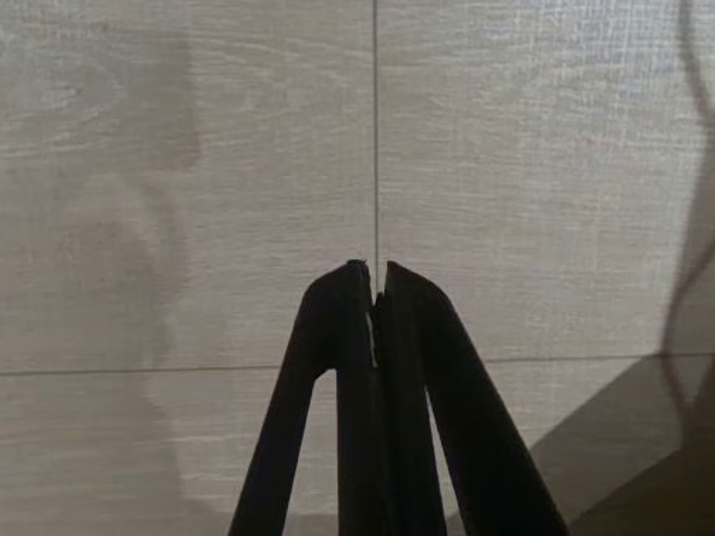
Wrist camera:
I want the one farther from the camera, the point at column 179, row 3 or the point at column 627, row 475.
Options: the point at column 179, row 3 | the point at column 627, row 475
the point at column 627, row 475
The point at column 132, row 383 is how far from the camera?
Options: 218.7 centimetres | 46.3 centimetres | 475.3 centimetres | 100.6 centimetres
46.3 centimetres
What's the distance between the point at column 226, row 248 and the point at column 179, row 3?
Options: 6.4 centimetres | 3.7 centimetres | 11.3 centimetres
11.3 centimetres
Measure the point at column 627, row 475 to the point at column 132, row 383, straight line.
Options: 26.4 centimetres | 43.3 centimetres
26.4 centimetres
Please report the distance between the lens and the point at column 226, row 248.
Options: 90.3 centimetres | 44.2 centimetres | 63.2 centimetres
44.2 centimetres
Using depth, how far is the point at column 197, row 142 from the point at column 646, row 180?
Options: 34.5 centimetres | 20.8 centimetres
20.8 centimetres
